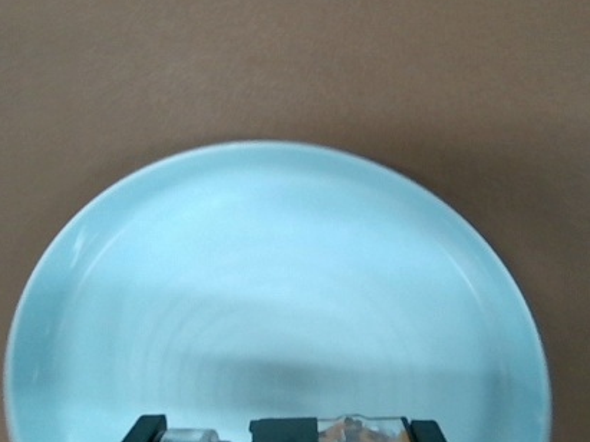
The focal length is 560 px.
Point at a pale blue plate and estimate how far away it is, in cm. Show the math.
Location: (243, 281)
Endpoints: (15, 315), (532, 321)
Apparent size = √((532 - 15)² + (321 - 315)²) = 517 px
Actual size ≈ 17.0 cm
Distance = focal length · actual size / apparent size = 560 · 17.0 / 517 = 18.4 cm
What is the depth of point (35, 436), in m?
0.198
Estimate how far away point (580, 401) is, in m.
0.198
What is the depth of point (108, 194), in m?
0.176
